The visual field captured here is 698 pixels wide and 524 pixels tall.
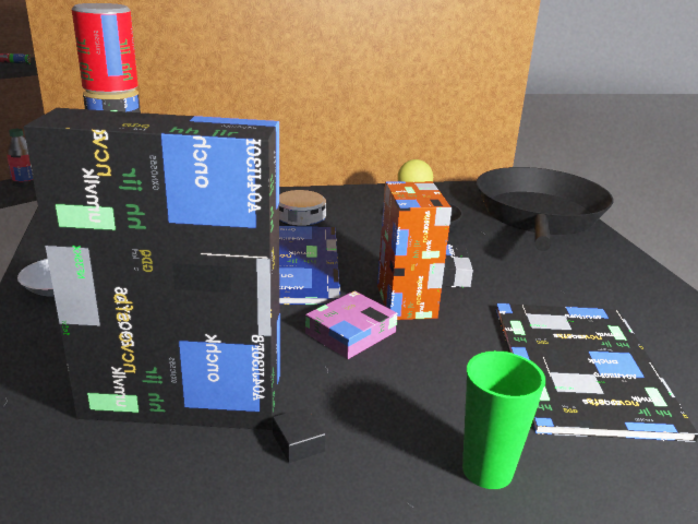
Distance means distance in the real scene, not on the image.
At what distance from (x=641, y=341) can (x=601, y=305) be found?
0.292ft

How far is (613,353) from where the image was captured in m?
0.774

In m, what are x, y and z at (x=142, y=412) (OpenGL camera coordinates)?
(-0.201, -0.146, -0.643)

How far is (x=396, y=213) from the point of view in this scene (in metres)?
0.783

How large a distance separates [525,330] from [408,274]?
0.528 ft

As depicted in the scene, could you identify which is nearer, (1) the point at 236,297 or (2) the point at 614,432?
(1) the point at 236,297

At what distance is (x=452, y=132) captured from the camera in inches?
56.81

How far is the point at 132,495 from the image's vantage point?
0.569 m

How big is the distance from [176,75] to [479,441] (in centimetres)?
97.3

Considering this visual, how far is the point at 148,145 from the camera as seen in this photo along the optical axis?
519mm

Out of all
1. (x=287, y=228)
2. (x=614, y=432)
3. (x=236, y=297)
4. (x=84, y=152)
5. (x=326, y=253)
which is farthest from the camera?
(x=287, y=228)

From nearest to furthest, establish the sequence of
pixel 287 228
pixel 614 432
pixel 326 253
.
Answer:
pixel 614 432 → pixel 326 253 → pixel 287 228

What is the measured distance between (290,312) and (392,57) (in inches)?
27.97

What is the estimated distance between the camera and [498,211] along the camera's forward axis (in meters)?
1.119

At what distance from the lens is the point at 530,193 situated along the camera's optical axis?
1258 mm

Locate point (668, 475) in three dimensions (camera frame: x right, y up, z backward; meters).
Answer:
(0.302, -0.202, -0.614)

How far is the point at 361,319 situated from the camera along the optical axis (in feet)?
2.567

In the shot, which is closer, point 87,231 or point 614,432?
point 87,231

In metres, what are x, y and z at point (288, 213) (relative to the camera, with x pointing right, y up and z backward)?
(-0.098, 0.079, -1.068)

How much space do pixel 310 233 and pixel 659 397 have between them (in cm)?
55.3

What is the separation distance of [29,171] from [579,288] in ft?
4.539

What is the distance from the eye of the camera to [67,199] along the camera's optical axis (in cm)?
54.3

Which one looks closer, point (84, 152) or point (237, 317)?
point (84, 152)
